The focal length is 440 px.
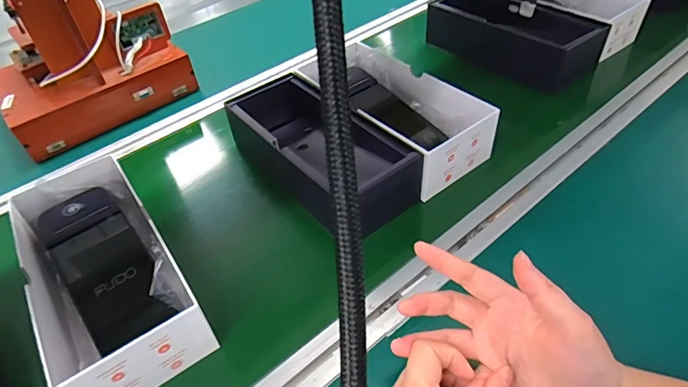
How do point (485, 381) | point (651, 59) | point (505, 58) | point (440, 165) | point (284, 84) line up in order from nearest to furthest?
point (485, 381)
point (440, 165)
point (284, 84)
point (505, 58)
point (651, 59)

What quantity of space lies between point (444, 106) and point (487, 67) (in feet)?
0.646

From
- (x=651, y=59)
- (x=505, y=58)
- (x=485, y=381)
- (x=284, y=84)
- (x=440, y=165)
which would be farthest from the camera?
(x=651, y=59)

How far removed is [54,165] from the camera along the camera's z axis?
628mm

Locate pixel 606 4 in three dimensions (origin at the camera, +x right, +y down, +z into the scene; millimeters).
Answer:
(431, -311, 747)

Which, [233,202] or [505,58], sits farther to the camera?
[233,202]

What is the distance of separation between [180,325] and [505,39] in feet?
1.977

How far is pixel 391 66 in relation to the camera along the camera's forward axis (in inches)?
24.56

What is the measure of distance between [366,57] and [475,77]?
0.218 m

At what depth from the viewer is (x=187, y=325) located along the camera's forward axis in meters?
0.366

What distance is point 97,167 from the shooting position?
1.725 ft

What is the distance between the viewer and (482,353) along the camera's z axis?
330 mm

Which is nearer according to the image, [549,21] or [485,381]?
[485,381]

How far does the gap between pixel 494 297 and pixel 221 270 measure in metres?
0.671

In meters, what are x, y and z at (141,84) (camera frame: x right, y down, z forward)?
(-0.310, -0.166, 0.660)

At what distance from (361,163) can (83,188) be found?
32.4cm

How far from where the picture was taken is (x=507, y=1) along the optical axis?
2.443 feet

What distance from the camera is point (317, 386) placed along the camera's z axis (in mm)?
368

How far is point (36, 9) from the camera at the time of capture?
1.901 ft

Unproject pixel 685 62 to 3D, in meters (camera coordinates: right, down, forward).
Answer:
(0.490, -0.189, 0.658)

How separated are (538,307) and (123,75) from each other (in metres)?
0.630

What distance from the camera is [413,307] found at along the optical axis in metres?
0.329
